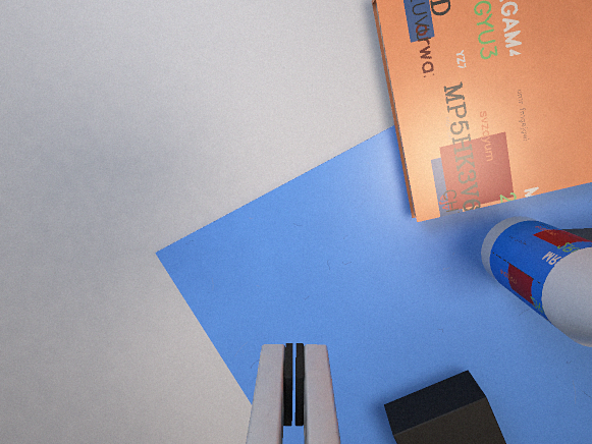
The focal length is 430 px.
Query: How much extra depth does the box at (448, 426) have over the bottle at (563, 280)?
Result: Approx. 86 millimeters.
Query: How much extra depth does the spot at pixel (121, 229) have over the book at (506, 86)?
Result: Approx. 41 millimeters.
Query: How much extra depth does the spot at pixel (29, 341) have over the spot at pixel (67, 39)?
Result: Approx. 48 millimeters.
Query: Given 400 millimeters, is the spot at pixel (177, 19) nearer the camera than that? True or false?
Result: True.
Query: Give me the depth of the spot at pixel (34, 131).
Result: Approx. 300 millimeters.
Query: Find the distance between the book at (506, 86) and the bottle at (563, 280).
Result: Approx. 131 millimeters.
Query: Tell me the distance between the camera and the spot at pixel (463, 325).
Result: Approx. 326 millimeters.
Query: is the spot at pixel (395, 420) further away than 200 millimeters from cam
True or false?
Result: True.
